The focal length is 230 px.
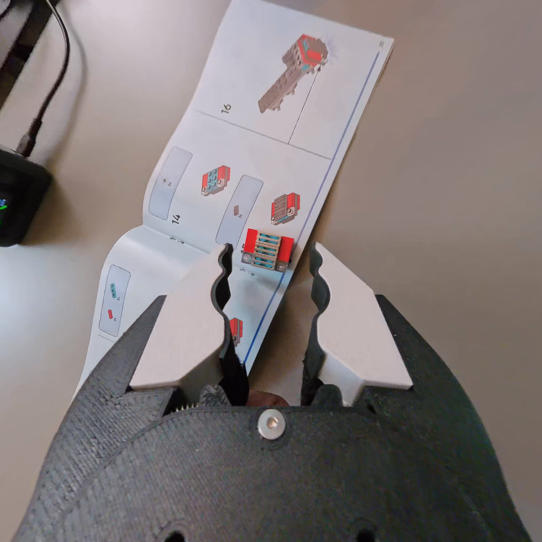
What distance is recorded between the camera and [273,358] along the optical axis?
171 mm

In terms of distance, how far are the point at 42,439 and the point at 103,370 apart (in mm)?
224

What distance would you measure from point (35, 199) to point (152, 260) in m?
0.13

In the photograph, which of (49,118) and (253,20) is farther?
(49,118)

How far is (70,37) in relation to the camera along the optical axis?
19.3cm

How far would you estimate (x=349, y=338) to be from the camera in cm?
7.5

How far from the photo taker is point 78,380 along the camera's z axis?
0.622 feet

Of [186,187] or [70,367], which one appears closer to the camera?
[186,187]

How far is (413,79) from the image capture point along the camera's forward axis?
0.16m

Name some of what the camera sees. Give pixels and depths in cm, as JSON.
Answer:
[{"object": "lit display", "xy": [17, 202], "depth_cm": 18.0}, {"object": "open instruction booklet", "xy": [264, 123], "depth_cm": 17.1}]

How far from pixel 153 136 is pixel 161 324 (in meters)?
0.17

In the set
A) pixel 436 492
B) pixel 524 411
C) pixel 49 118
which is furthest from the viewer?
pixel 49 118

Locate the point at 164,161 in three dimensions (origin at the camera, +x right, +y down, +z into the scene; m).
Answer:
(-0.080, -0.083, 0.171)

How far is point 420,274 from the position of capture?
160 millimetres

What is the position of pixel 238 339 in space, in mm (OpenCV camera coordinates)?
(-21, 46, 152)

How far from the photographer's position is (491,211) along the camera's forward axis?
0.507ft

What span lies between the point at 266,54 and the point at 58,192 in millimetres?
204

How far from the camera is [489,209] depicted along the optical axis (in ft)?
0.51
